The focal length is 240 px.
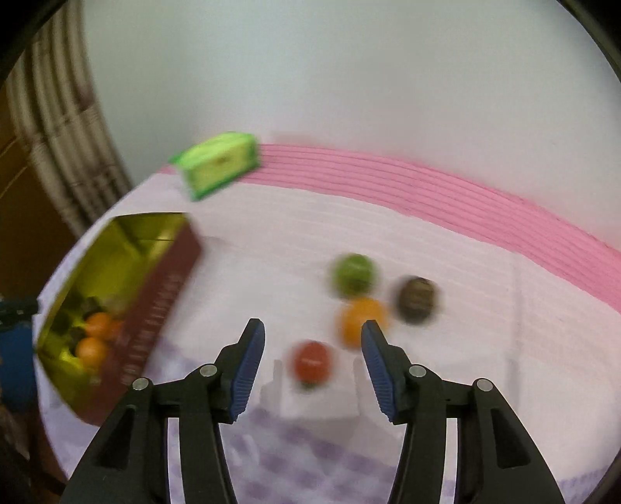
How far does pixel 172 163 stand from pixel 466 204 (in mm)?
465

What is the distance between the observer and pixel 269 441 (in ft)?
0.426

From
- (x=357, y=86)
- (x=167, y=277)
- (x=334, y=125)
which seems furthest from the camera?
(x=334, y=125)

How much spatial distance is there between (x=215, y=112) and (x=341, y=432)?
0.620 m

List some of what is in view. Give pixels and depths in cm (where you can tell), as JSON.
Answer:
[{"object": "red tomato", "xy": [311, 361], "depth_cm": 14.6}, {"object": "orange fruit", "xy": [359, 318]}, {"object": "green fruit", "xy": [354, 274], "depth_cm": 18.4}, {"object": "dark fruit", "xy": [416, 299], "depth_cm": 17.2}]

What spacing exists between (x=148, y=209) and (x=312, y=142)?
33.4cm

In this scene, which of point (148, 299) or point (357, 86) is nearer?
point (148, 299)

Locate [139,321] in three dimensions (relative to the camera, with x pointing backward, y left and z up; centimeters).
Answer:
(-16.2, 14.6, -5.0)

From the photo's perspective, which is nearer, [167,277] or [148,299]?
[148,299]

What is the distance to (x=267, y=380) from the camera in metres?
0.162

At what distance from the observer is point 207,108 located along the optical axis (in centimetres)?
44.6

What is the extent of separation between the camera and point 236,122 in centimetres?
45.3

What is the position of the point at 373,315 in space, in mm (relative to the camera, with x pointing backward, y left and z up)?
(-159, -43, -36)

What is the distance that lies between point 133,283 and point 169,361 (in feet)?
0.422

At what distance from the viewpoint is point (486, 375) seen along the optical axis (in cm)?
13.9

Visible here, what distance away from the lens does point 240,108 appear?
0.421m

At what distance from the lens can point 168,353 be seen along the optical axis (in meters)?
0.178

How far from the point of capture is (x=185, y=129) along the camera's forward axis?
0.524 meters
